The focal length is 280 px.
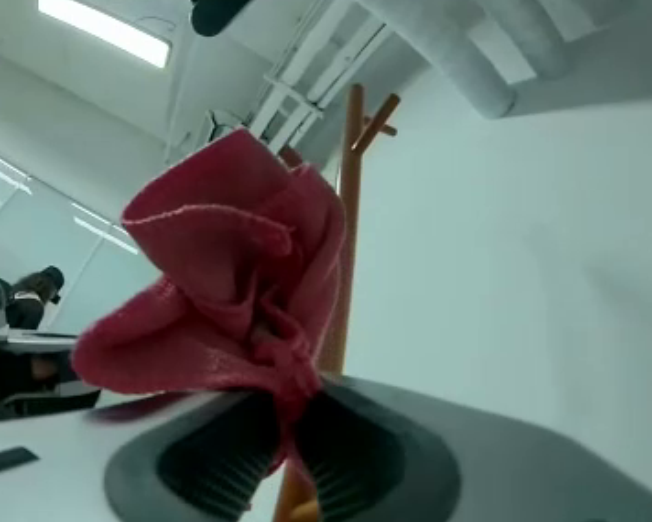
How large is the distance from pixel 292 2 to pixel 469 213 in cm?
188.8

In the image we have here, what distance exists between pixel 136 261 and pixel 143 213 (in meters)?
3.045

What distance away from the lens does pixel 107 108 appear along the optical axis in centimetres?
229.7

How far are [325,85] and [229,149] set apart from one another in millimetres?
1600

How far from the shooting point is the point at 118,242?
237.6 cm

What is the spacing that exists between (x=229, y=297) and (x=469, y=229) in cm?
67.7

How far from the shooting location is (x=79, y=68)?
181.5 centimetres

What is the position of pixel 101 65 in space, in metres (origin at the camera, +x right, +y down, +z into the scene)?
(-2.213, -1.954, 1.817)

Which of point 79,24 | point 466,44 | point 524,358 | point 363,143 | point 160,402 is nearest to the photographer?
point 160,402

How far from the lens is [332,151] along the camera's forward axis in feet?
5.926

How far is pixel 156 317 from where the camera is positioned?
0.089 metres

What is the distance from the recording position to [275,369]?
0.315ft

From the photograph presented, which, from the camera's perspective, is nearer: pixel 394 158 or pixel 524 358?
pixel 524 358

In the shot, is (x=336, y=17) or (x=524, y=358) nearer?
(x=524, y=358)

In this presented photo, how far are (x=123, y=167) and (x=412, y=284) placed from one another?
3186mm

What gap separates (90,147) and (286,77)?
253.9cm

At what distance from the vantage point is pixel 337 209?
0.345ft

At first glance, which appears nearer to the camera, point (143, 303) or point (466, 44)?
point (143, 303)

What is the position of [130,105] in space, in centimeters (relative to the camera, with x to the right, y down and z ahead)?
(-209.5, -168.1, 227.0)

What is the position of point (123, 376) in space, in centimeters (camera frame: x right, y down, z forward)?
(-7.2, 4.4, 8.1)

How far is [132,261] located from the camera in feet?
8.039

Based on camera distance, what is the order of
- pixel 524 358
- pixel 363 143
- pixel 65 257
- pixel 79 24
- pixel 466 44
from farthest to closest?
pixel 65 257 > pixel 79 24 > pixel 466 44 > pixel 524 358 > pixel 363 143

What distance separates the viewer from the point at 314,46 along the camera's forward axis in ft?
4.027
